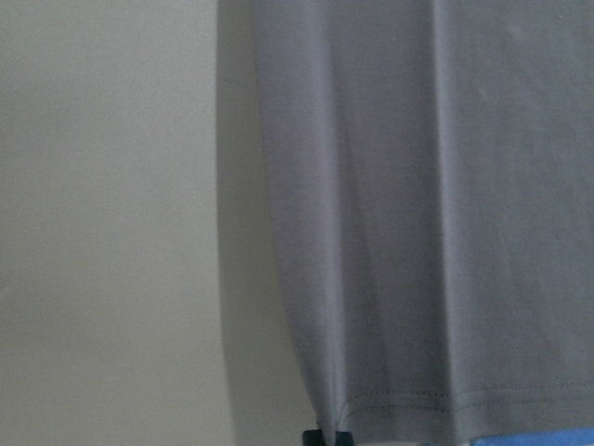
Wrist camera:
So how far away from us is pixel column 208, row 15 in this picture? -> 0.196 meters or so.
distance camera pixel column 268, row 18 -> Maybe 0.197 meters.
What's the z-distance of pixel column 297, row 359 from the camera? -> Looks like 0.177 meters.
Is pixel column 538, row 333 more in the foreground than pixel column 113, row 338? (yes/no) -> no
